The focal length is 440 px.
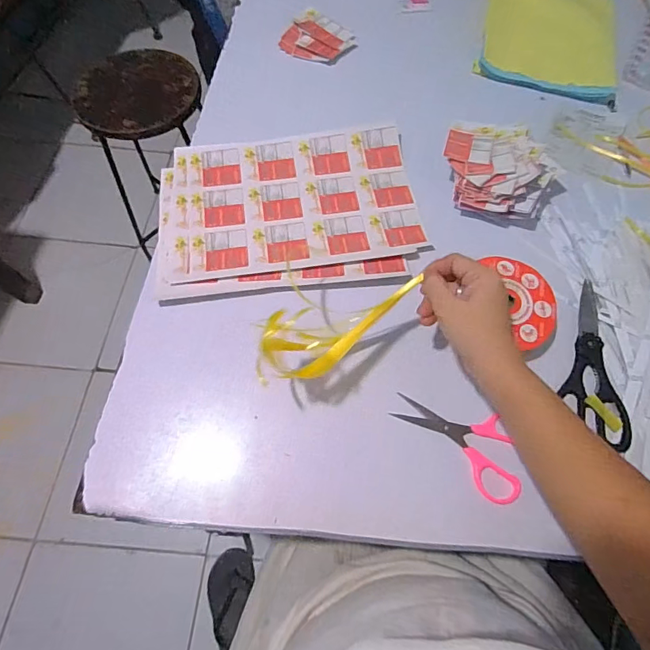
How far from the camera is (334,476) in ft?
1.47

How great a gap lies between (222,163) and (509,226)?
397 mm

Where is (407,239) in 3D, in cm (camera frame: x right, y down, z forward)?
(10.6, -11.1, 53.9)

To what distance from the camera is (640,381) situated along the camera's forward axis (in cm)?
46.4

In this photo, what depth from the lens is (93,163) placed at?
153.2 centimetres

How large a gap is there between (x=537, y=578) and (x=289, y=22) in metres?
0.87

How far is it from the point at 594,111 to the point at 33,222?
1.63m

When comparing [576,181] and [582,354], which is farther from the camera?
[576,181]

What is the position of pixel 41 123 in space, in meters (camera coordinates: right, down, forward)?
(-0.984, -0.708, 1.501)

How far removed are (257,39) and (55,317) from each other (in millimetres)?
1173

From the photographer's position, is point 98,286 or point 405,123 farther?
point 98,286

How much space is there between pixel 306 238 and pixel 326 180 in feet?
0.32

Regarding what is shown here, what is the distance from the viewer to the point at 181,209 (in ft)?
1.84

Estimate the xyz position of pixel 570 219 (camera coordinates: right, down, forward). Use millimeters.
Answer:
(327, -142, 551)

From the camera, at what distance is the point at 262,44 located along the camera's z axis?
0.66 m

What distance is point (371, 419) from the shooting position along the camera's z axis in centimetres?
46.6

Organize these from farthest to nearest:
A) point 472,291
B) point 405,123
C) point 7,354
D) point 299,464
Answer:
point 7,354 → point 405,123 → point 299,464 → point 472,291

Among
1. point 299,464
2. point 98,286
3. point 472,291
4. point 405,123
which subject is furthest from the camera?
point 98,286

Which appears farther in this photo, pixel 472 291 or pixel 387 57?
pixel 387 57

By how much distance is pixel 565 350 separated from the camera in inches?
19.16

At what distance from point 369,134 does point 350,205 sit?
117 mm

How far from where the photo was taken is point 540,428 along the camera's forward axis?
1.147 ft

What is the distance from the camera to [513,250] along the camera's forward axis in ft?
1.79
